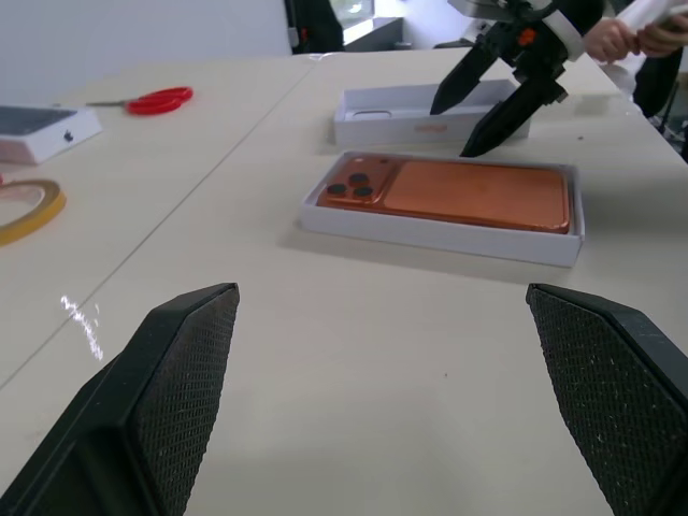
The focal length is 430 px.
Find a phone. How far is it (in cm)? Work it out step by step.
Position in the image: (459, 192)
Opposite edges: (327, 182), (568, 201)
Size in pixels = sqrt((568 - 327)**2 + (201 - 182)**2) = 242 px
Real size ~ 16.0 cm
Depth = focal length * real size / size in pixels = 430 * 16.0 / 242 = 28.4 cm
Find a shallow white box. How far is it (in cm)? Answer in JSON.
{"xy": [524, 246], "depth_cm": 25.1}
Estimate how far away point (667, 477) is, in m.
0.061
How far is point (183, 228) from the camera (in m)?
0.325
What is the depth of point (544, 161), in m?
0.351
